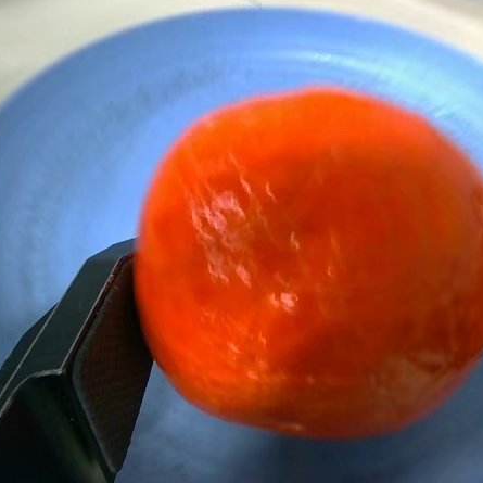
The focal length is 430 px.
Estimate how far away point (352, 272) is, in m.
0.06
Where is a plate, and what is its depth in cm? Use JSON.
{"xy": [45, 200], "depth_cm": 13.5}
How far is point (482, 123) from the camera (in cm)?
17.1
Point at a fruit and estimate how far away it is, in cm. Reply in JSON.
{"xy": [315, 262], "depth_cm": 6.3}
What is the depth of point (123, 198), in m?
0.14
